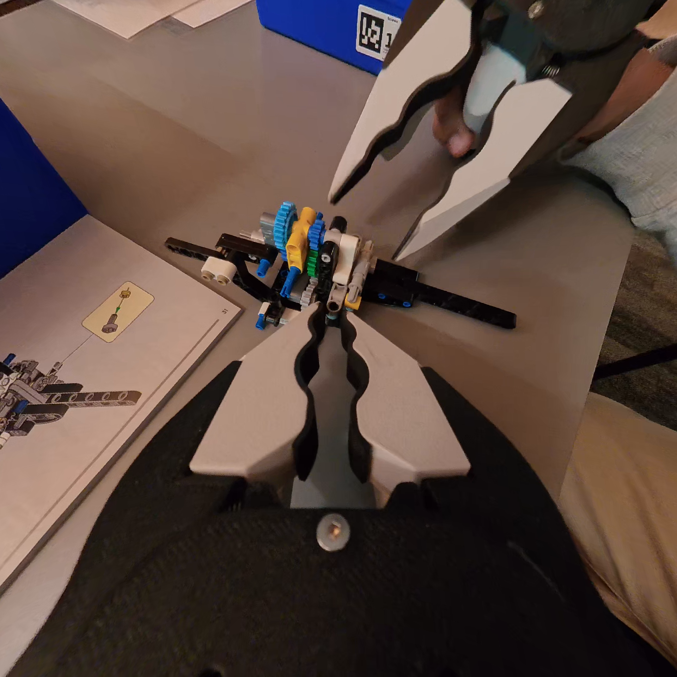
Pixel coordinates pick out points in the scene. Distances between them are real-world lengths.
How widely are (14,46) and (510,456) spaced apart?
472mm

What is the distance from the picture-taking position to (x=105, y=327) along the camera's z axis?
16.3 centimetres

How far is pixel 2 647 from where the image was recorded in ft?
0.375

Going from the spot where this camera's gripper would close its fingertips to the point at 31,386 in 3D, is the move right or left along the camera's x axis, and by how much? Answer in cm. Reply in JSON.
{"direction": "left", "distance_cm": 16.1}

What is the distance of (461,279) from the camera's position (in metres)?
0.199

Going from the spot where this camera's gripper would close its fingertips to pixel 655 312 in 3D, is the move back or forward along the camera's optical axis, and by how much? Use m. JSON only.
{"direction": "forward", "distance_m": 0.918}

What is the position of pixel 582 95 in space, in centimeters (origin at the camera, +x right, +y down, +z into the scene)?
(10.9, -10.9, 12.7)

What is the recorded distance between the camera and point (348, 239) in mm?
135

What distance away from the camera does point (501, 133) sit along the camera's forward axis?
13.5 centimetres

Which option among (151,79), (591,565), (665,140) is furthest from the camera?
(591,565)

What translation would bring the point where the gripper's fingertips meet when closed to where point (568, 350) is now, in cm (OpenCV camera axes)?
(14.9, 2.2, 3.2)

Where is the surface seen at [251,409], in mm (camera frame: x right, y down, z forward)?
(-24, 20, 79)

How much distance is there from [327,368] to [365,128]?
130 millimetres

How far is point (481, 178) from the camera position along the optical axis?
5.50 inches

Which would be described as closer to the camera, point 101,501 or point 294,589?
point 294,589

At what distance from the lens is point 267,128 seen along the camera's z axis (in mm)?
239

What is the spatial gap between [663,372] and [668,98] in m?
1.262

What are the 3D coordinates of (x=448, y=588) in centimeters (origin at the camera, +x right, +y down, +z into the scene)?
(1.7, 3.9, 4.4)

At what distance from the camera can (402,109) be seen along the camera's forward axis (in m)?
0.142

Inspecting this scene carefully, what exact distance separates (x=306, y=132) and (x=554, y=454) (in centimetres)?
29.4

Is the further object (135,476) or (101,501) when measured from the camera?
(101,501)

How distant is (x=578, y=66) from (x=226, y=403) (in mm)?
201

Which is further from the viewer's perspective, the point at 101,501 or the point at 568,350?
the point at 568,350

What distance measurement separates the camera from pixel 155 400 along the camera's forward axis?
151mm

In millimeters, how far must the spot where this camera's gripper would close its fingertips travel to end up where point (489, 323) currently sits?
105

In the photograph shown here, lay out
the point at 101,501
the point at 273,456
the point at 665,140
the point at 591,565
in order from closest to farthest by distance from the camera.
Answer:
the point at 273,456 < the point at 101,501 < the point at 665,140 < the point at 591,565

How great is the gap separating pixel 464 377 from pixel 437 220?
0.092 meters
